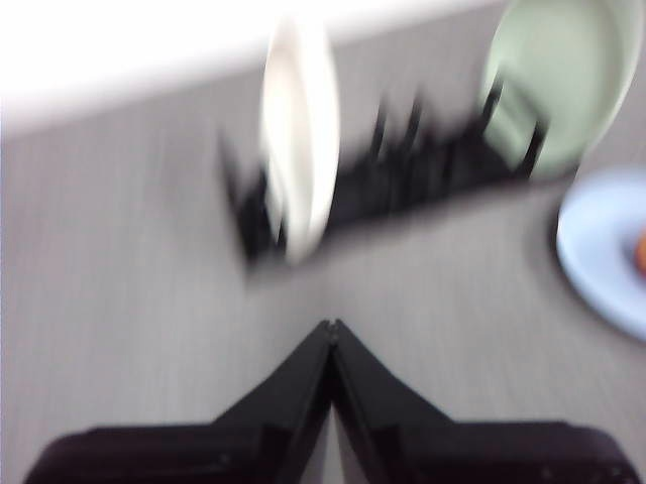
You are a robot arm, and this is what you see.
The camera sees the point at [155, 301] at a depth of 0.473 meters.
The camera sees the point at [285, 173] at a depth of 0.503 meters.
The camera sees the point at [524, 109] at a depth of 0.553 meters.
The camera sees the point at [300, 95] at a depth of 0.490 meters.
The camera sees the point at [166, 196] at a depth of 0.565 meters.
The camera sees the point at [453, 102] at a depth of 0.620 meters.
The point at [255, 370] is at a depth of 0.422 meters.
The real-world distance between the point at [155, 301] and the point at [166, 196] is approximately 0.151 meters.
